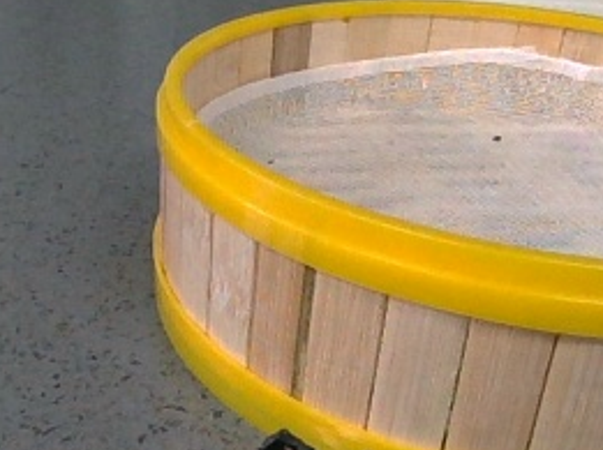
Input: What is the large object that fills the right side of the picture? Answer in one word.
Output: Basket
Input: At what distance from the camera does the steamer basket at (x=539, y=266) appear?
Output: 18.1 centimeters
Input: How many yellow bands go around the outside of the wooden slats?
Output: There are two yellow bands, one at the top and one at the bottom.
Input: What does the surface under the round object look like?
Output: It is a smooth grey surface with dark speckles.
Input: Could you estimate how far pixel (x=396, y=328) is from the camera?
Output: 19.5 centimeters
Input: If I'm looking through this camera, how far away is pixel (x=289, y=68)?
Output: 34.6 centimeters
